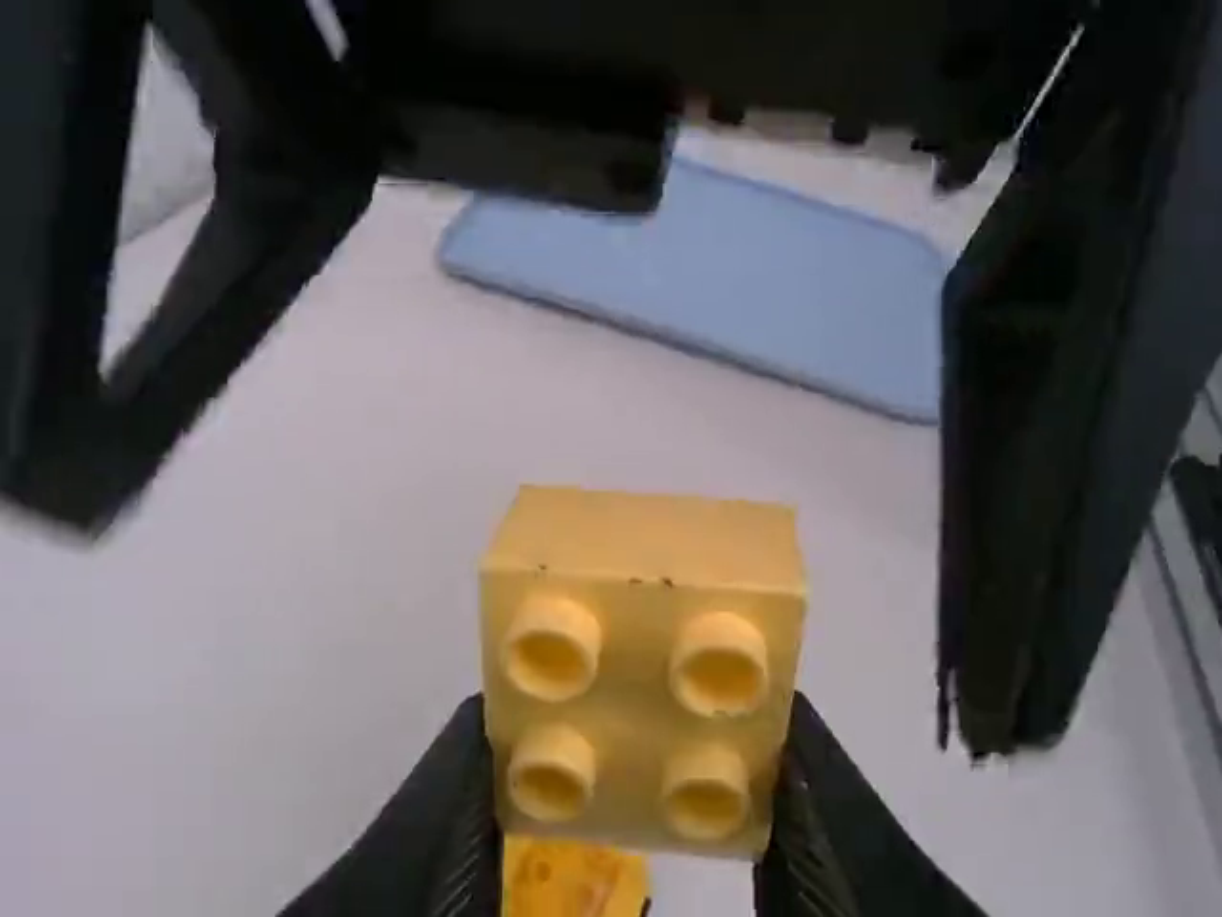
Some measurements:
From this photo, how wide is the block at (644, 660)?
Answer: Best guess: 3.3 centimetres.
